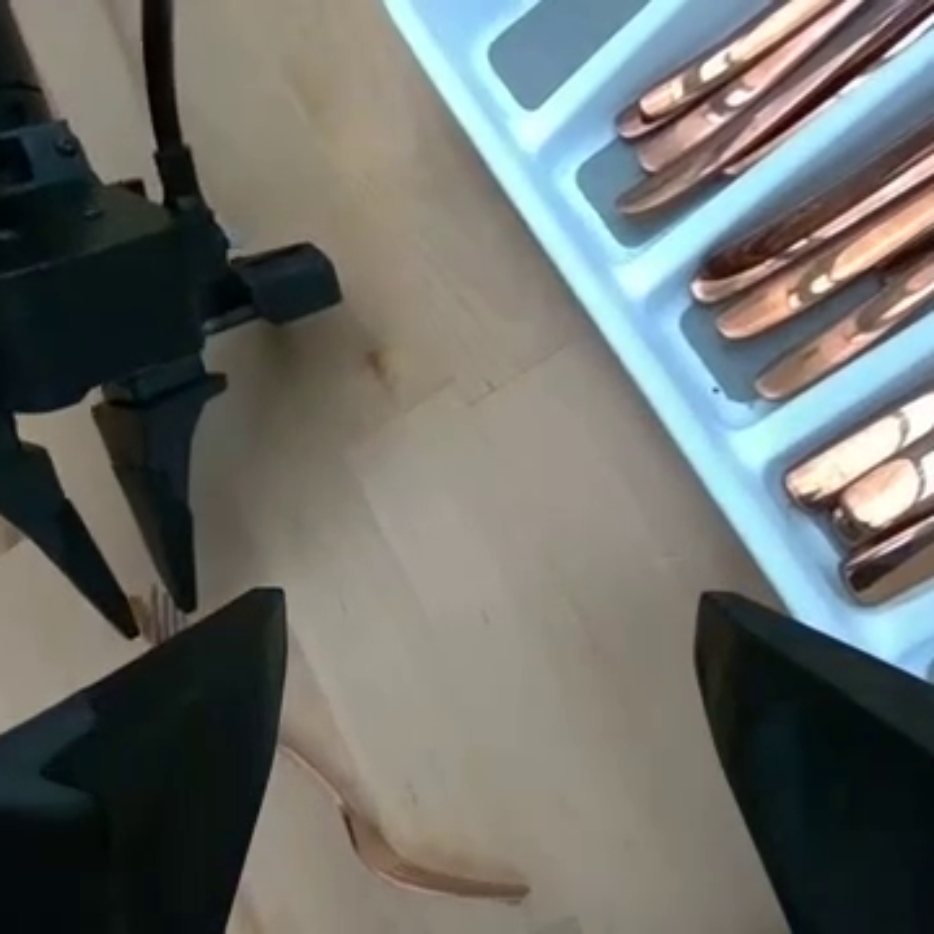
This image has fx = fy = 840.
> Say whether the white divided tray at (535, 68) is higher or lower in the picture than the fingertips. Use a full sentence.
The white divided tray at (535, 68) is higher in the picture.
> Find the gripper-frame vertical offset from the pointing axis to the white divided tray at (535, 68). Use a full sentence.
In the end effector frame, the vertical misalignment between the approach axis and the white divided tray is 3.3 inches up.
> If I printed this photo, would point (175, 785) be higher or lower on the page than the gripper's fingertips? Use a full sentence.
In the photo, point (175, 785) appears lower than the gripper's fingertips.
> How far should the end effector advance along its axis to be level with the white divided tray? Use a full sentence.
The approach depth from the fingertips to the white divided tray is about 8.1 inches.
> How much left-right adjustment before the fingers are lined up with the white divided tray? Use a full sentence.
In the left-right direction, the white divided tray is displaced from the claw by 1.1 inches right.
